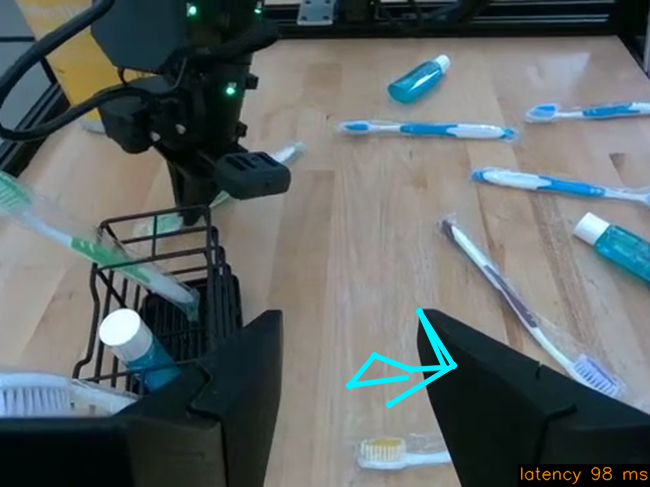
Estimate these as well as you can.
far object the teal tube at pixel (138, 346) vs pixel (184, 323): pixel (184, 323)
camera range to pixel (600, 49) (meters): 0.593
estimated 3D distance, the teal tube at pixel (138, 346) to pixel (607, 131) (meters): 0.508
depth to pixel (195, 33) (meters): 0.252
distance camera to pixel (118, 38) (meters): 0.250
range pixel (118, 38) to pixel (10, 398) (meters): 0.211
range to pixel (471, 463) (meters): 0.080
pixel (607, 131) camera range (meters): 0.483
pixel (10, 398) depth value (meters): 0.121
